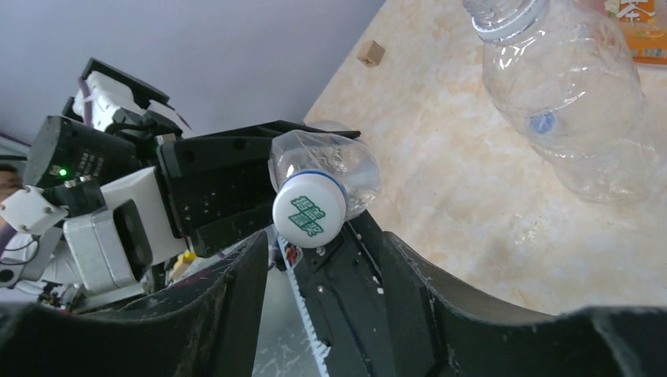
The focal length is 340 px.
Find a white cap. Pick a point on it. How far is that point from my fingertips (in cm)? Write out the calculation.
Where the fingertips would meet: at (324, 237), depth ≈ 14.9 cm
White cap: at (309, 204), depth ≈ 13.6 cm
Forward = object depth − fingertip depth = 13.6 − 14.9 = -1.3 cm
Right of the fingertips ≈ -0.6 cm
Down from the fingertips ≈ -1.5 cm
Straight-line distance = √(forward² + right² + down²) = √((-1.3)² + (-0.6)² + (-1.5)²) = 2.1 cm
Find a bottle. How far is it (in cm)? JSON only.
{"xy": [561, 78], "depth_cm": 15.8}
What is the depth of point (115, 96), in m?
0.423
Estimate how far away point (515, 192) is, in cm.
31.6
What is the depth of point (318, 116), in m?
0.679
